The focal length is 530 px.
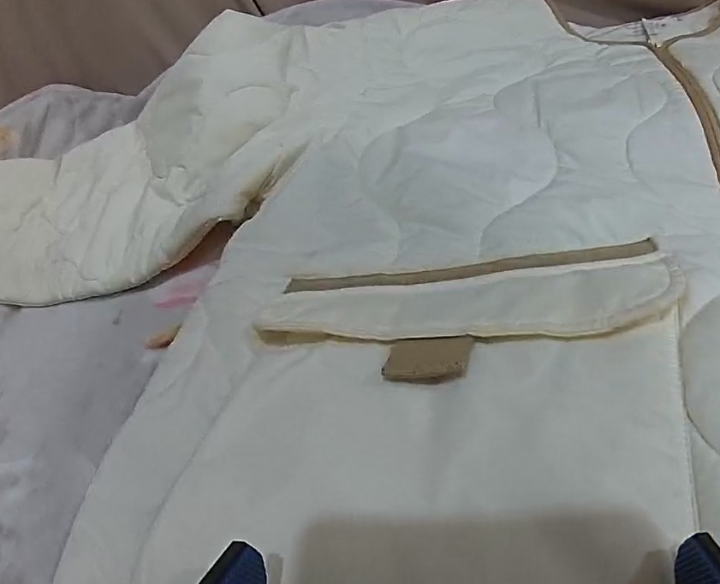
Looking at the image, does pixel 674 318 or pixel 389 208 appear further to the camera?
pixel 389 208

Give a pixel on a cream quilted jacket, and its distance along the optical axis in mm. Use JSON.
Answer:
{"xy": [554, 280], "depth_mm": 173}

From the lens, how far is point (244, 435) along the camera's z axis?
0.513ft

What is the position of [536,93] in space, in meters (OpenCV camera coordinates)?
(0.097, -0.122, 0.286)

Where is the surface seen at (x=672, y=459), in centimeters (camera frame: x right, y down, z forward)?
(7.8, 4.0, 11.0)

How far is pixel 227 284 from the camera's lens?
9.27 inches

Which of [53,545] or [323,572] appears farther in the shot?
[53,545]

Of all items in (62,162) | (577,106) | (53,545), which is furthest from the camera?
(62,162)

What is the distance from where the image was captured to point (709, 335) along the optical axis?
0.139 metres

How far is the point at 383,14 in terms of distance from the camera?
402 millimetres

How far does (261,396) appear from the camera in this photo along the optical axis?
168 millimetres

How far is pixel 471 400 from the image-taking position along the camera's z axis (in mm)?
140

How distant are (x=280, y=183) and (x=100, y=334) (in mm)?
143

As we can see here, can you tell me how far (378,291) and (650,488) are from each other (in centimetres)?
11.9

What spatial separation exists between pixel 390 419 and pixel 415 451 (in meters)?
0.014

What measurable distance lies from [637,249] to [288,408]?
14.0cm

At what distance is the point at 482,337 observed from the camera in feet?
0.516

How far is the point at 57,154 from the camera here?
1.601ft
